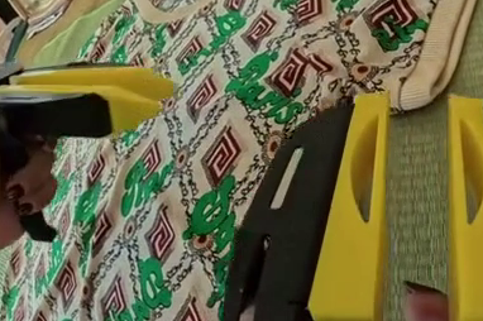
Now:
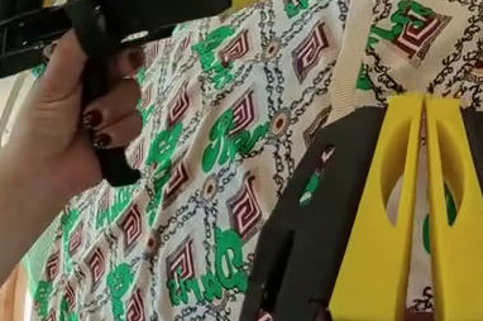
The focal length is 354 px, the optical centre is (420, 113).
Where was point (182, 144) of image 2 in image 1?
[103, 198]
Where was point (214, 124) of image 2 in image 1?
[128, 175]
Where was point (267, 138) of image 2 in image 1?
[173, 173]
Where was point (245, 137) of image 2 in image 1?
[156, 177]
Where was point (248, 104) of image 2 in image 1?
[155, 151]
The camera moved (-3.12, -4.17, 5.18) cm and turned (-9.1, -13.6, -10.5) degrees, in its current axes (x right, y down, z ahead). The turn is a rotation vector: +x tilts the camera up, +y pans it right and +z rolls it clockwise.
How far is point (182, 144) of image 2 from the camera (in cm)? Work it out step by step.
Match in image 1: (103, 198)
Lens distortion: too large to triangulate
Estimated depth ≈ 26.6 cm
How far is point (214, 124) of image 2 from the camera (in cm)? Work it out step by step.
Match in image 1: (128, 175)
Lens distortion: too large to triangulate
Estimated depth ≈ 25.8 cm
